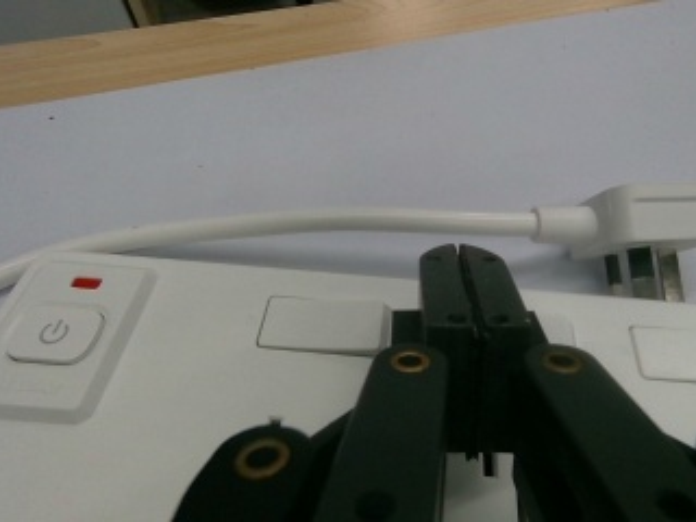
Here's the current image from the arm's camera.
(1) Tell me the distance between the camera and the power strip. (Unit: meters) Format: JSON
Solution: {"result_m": 0.104}
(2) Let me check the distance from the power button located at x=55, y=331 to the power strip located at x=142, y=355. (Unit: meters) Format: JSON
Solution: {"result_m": 0.020}
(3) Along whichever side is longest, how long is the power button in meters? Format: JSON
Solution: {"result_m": 0.020}
